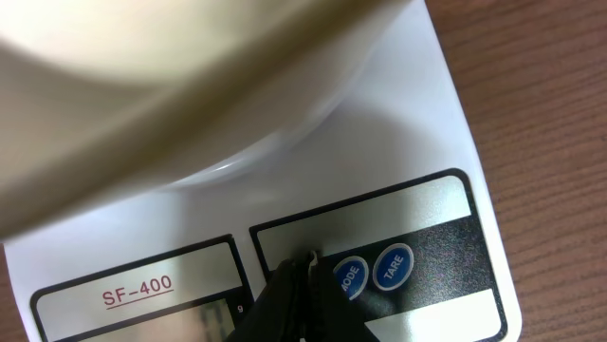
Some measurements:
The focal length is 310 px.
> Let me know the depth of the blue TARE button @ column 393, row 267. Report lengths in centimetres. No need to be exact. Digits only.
10
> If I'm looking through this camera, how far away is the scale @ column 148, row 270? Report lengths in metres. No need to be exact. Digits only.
0.10
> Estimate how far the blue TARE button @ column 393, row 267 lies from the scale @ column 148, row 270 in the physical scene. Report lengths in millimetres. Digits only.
82
